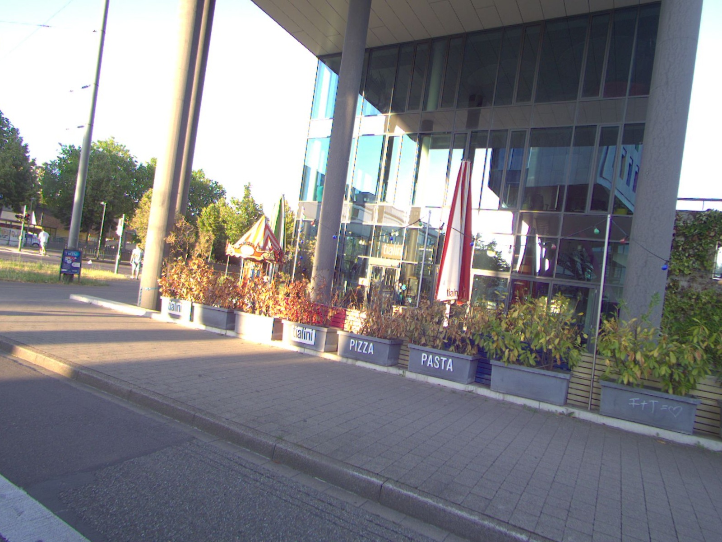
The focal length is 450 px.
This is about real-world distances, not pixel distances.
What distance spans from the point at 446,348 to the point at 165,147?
8880 mm

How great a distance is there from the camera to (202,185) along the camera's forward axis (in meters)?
74.3

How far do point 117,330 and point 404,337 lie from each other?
17.0 ft

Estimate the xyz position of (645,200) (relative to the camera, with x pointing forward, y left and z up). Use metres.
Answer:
(7.41, -4.75, 1.13)

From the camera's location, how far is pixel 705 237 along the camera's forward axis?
1616 centimetres

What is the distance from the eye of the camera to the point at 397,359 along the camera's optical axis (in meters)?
7.33

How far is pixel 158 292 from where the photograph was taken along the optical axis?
11.6 metres

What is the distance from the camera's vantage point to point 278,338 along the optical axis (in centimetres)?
851

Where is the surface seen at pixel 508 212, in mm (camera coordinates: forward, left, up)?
(14855, -4919, 1889)

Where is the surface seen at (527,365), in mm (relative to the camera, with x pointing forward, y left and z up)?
(6199, -2345, -1273)

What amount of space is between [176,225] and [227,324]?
14.4ft

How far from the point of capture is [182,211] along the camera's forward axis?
13745mm

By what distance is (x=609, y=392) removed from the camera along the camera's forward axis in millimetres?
5511

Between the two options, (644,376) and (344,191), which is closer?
(644,376)

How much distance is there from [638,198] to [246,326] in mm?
7368

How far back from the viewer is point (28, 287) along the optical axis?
14328 mm

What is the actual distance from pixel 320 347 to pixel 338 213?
5.05 metres

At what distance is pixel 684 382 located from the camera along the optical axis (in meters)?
5.21

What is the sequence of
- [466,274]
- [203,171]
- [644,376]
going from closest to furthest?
[644,376]
[466,274]
[203,171]

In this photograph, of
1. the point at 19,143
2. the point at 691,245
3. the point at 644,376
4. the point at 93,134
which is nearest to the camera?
the point at 644,376

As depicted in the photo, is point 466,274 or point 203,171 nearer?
point 466,274

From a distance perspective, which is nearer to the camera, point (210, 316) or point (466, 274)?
point (210, 316)

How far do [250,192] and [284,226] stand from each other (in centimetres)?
1758
